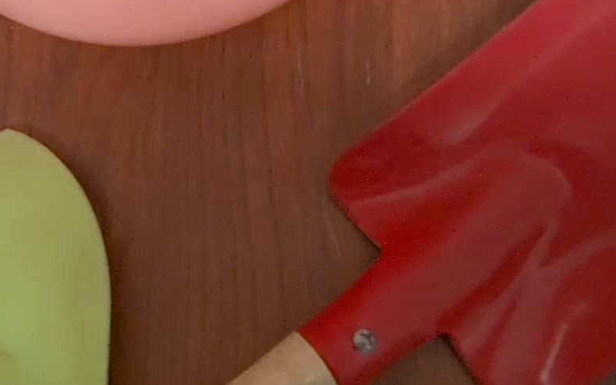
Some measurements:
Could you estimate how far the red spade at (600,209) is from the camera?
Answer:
5.2 inches
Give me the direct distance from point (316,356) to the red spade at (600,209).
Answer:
2.7 inches
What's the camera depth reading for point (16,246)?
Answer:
5.6 inches
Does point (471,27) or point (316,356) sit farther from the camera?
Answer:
point (471,27)
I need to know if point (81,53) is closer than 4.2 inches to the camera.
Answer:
nope
